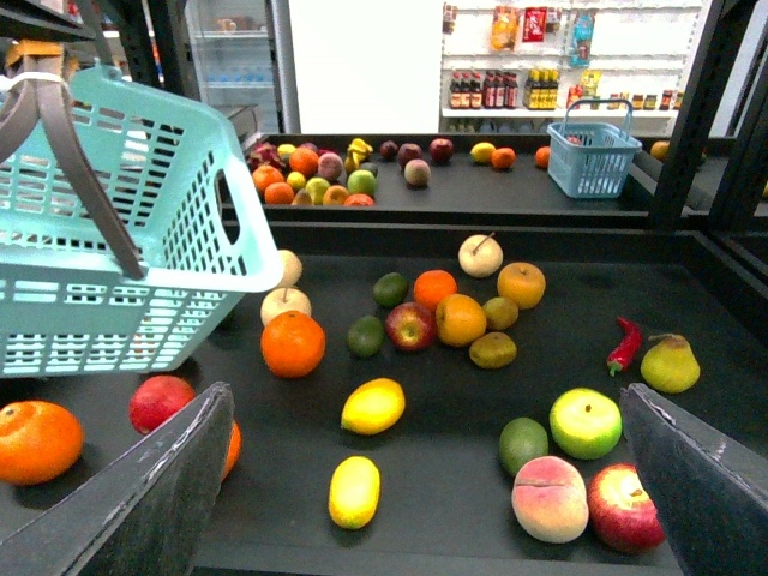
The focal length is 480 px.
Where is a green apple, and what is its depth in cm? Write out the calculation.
Location: (586, 421)
Opposite edges: (585, 388), (585, 460)
Apparent size = 460 − 388 = 72 px
Physical size ≈ 8.7 cm
Distance = focal length × physical size ÷ apparent size = 480 × 8.7 ÷ 72 = 58.0 cm
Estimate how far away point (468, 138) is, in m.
1.778
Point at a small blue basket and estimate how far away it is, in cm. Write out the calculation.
Location: (593, 155)
Opposite edges: (551, 149), (641, 149)
Apparent size = 641 − 551 = 90 px
Physical size ≈ 25.3 cm
Distance = focal length × physical size ÷ apparent size = 480 × 25.3 ÷ 90 = 134.9 cm
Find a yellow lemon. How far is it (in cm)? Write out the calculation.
Location: (376, 406)
Opposite edges: (341, 420), (404, 395)
Apparent size = √((404 − 341)² + (420 − 395)²) = 68 px
Physical size ≈ 9.0 cm
Distance = focal length × physical size ÷ apparent size = 480 × 9.0 ÷ 68 = 63.5 cm
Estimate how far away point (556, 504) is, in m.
0.469
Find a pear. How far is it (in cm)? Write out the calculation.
Location: (669, 363)
Opposite edges: (670, 333), (670, 394)
Apparent size = 394 − 333 = 61 px
Physical size ≈ 8.7 cm
Distance = focal length × physical size ÷ apparent size = 480 × 8.7 ÷ 61 = 68.5 cm
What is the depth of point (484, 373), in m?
0.726
